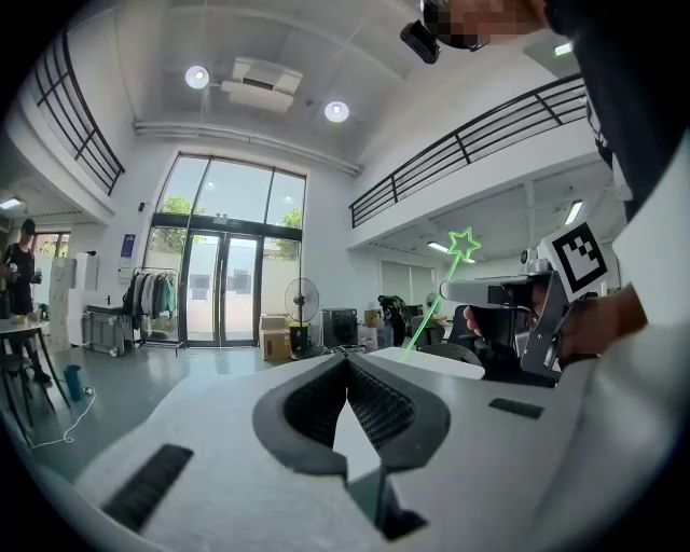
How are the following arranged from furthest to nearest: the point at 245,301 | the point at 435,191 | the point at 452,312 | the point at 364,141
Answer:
the point at 452,312 → the point at 364,141 → the point at 245,301 → the point at 435,191

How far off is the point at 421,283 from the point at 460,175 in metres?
4.91

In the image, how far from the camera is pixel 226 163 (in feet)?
10.89

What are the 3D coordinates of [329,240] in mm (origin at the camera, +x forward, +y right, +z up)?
(4404, -429, 926)

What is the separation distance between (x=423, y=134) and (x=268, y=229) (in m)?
4.31

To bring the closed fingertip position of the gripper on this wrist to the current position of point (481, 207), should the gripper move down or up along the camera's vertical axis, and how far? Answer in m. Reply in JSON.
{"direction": "up", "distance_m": 1.357}

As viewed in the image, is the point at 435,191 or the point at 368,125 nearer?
the point at 435,191

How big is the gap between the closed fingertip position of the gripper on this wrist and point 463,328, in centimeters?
208.5

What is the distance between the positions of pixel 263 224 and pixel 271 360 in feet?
10.08

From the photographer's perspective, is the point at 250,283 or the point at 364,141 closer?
the point at 250,283

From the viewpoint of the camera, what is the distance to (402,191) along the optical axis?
323.0 centimetres

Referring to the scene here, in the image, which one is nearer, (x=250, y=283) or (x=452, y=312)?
(x=250, y=283)

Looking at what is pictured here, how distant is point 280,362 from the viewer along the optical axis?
8.296ft

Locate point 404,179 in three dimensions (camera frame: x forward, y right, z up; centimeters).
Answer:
(331.1, 137.8, 219.2)

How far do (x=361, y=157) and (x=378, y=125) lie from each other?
1178 mm

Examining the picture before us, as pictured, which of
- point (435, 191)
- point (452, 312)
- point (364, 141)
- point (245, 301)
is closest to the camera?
point (435, 191)

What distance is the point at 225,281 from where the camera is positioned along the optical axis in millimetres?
3119

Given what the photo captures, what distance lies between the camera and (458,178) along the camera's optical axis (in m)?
2.12

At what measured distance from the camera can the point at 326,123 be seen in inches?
150.25

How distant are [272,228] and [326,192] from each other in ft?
6.42

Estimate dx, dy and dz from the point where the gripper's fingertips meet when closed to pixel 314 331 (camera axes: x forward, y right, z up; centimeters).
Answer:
(360.4, -73.8, -130.8)

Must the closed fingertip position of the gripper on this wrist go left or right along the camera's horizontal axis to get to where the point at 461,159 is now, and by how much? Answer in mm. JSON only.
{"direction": "right", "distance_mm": 2010}

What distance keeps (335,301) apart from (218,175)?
4.60 m

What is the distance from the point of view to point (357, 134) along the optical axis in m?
4.20

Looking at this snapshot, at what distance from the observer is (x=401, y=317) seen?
4162mm

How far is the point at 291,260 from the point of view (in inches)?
158.41

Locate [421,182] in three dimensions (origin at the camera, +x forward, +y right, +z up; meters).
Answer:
(2.971, 1.597, 1.932)
